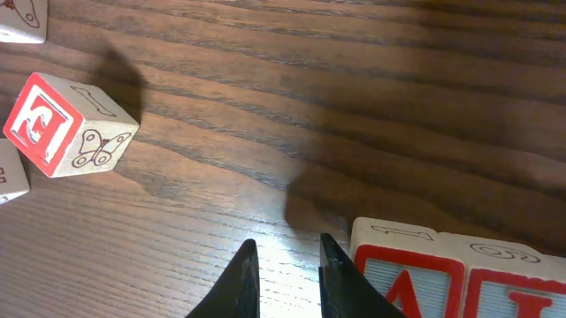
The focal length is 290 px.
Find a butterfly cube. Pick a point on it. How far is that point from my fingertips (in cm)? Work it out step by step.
Where the fingertips would meet: pixel (279, 262), depth ≈ 9.5 cm
Butterfly cube: pixel (72, 129), depth ≈ 10.4 cm
Forward = object depth - fingertip depth = 10.4 - 9.5 = 0.9 cm
Right of the fingertips ≈ -7.6 cm
Down from the fingertips ≈ -4.5 cm
Total distance = sqrt(forward^2 + right^2 + down^2) = sqrt(0.9^2 + (-7.6)^2 + (-4.5)^2) = 8.9 cm
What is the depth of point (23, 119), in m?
0.11
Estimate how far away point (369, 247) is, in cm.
8.1
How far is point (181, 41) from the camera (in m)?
0.12
